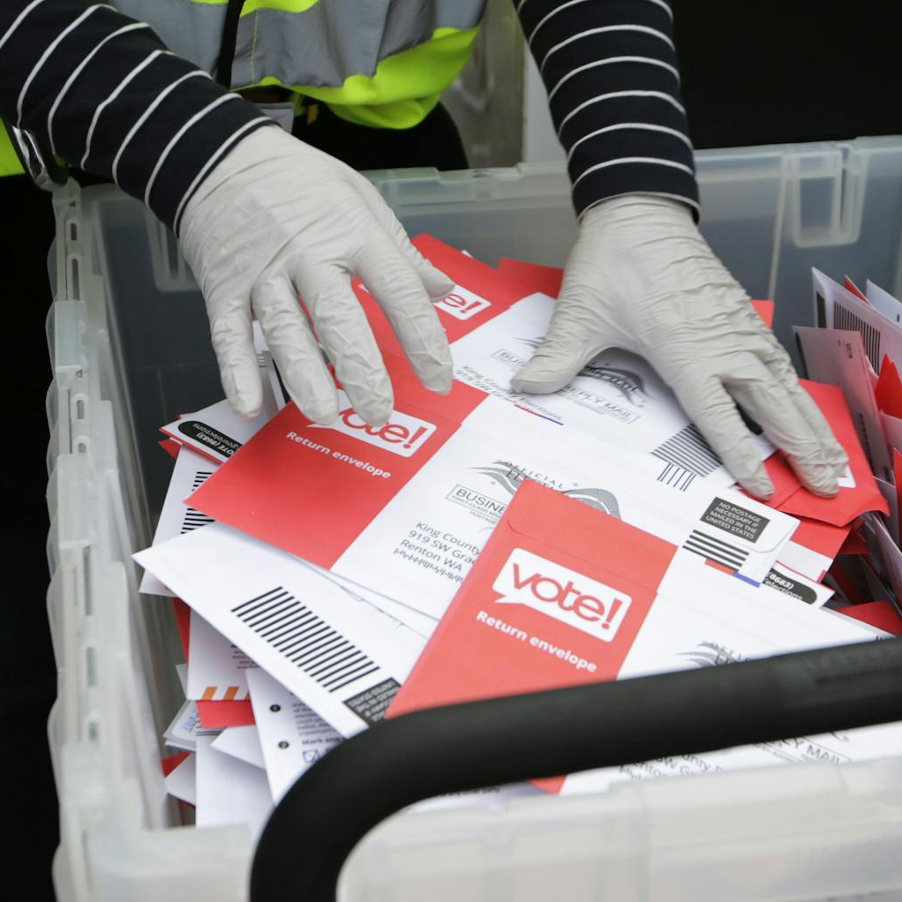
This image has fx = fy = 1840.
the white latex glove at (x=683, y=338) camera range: 84 cm.
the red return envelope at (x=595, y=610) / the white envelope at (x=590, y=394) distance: 16 cm.
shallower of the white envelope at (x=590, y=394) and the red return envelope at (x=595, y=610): The red return envelope.
